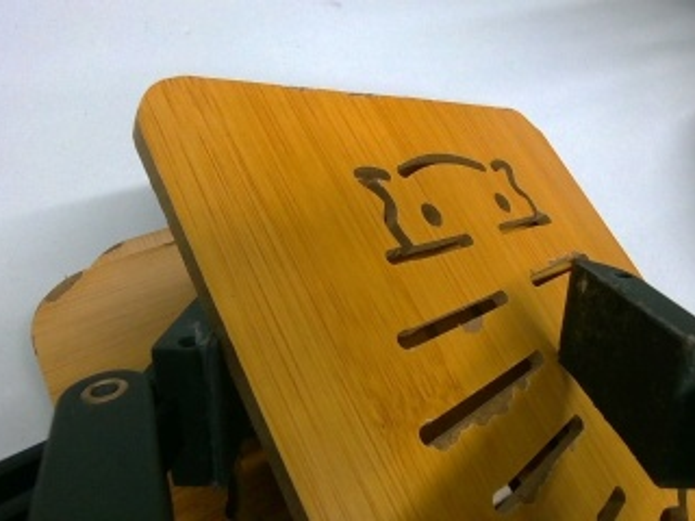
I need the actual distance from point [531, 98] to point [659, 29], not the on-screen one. 4.1 inches
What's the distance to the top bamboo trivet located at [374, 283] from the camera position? 3.0 inches
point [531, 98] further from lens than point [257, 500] Yes
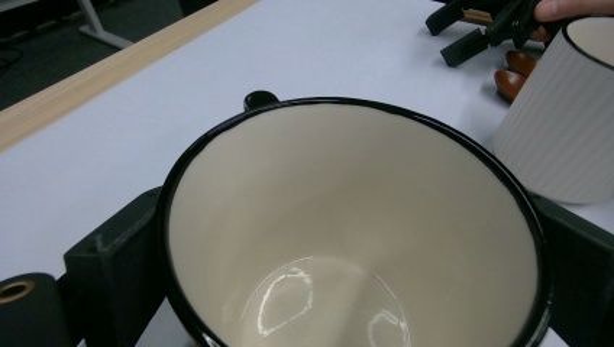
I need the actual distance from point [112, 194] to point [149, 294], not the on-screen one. 6.9 inches
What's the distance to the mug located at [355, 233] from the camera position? 5.1 inches
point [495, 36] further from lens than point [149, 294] Yes
